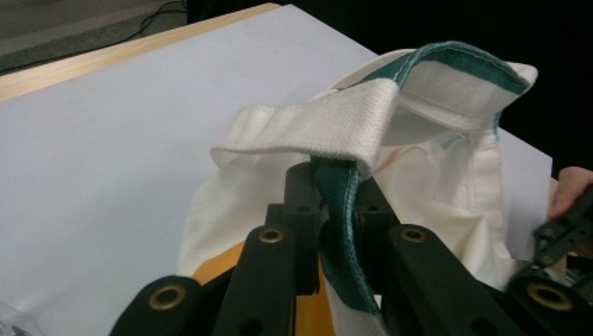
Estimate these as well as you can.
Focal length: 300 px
1. which one is more distant pixel x=146, y=147 or pixel x=59, y=245
Pixel x=146, y=147
2. Estimate depth: pixel x=513, y=196.
38.4 cm
3. Identify whichever of pixel x=3, y=179 and pixel x=313, y=21 lies farther from the camera.
Pixel x=313, y=21
4. Which sits in front relative to the camera, pixel x=249, y=58 or pixel x=252, y=249?
Pixel x=252, y=249
5. Could you work out the distance between pixel x=313, y=21 and pixel x=3, y=179?
47.3 cm
